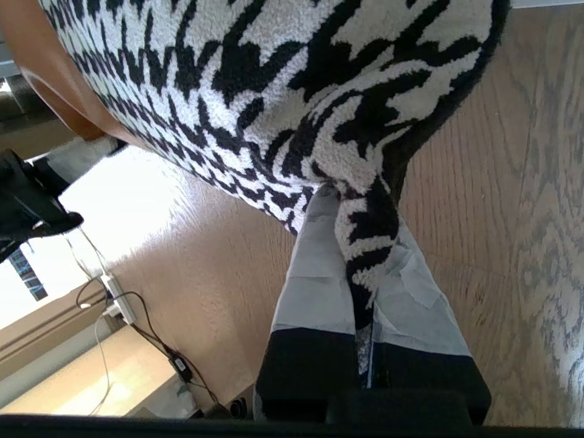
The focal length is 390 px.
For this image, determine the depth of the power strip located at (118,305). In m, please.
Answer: About 1.470m.
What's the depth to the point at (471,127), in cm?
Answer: About 29.2cm.
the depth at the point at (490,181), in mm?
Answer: About 302mm.
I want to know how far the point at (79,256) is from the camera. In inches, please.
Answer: About 65.9in.
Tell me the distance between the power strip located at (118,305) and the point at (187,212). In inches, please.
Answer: About 36.4in.
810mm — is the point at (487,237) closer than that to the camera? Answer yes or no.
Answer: Yes.
